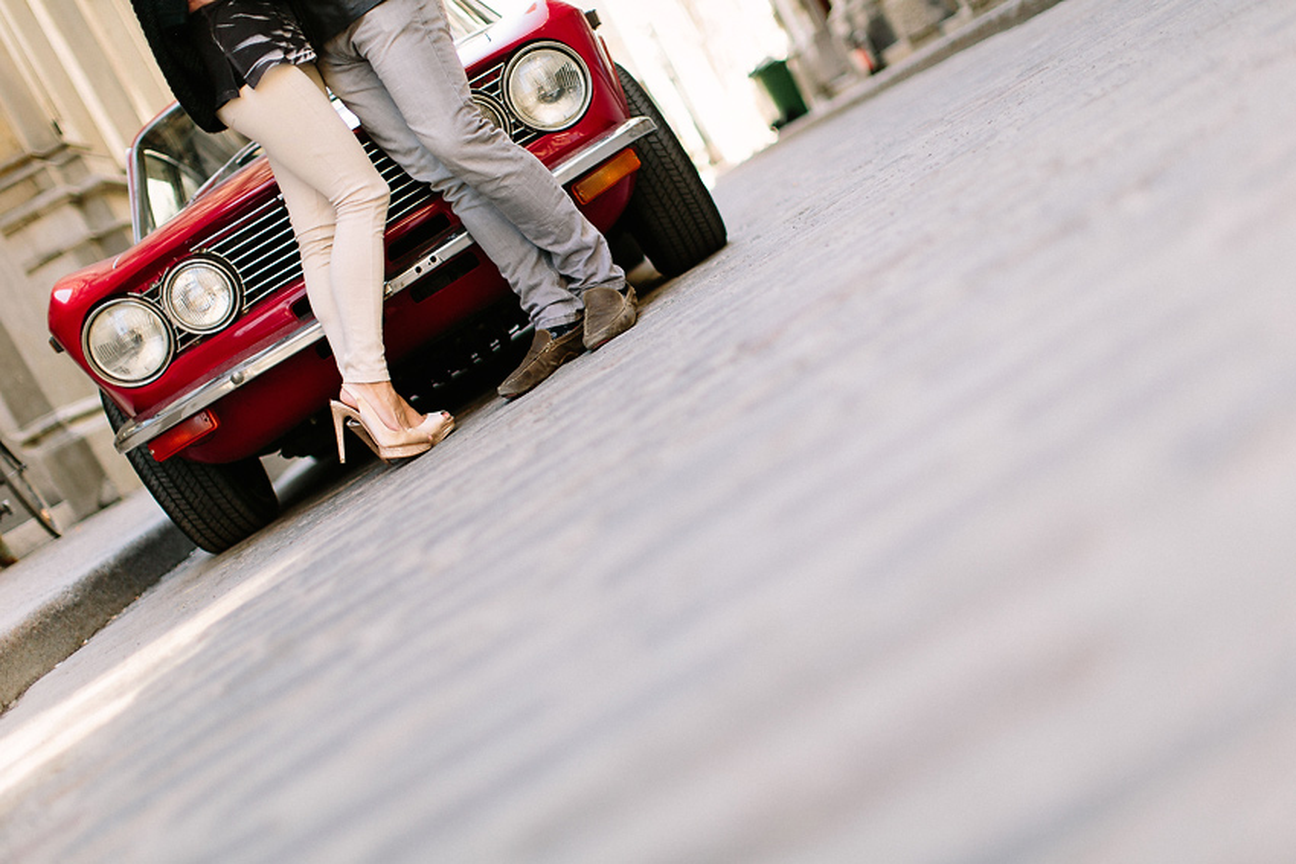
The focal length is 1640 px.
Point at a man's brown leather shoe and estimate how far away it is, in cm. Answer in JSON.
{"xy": [542, 361], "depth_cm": 367.9}
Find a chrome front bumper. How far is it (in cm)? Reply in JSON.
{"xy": [314, 332], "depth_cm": 368.0}
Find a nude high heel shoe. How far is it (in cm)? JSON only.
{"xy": [384, 433], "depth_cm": 361.1}
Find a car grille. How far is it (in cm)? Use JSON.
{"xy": [276, 238], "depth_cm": 378.2}
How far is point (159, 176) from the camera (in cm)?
438.0
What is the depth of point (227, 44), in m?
3.385
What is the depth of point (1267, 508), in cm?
175.8
